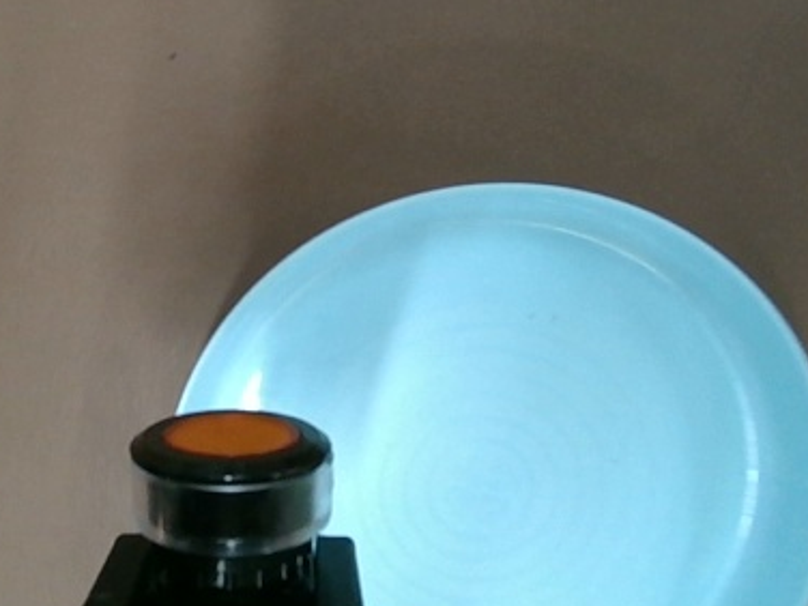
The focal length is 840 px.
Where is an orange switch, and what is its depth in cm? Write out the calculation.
Location: (231, 512)
Opposite edges: (140, 483), (332, 483)
Apparent span = 332 - 140 = 192 px
Real span: about 3.1 cm
Distance from the camera = focal length * real span / apparent span = 840 * 3.1 / 192 = 13.6 cm
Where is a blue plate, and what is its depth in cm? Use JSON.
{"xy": [576, 439], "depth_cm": 23.7}
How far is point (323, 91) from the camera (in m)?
0.229
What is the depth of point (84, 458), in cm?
25.2
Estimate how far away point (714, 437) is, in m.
0.234
